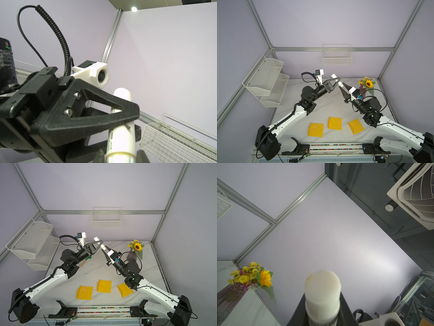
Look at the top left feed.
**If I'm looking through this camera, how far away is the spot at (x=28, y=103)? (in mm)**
111 millimetres

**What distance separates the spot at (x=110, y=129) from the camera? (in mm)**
112 millimetres

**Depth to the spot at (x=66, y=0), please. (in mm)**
666 millimetres

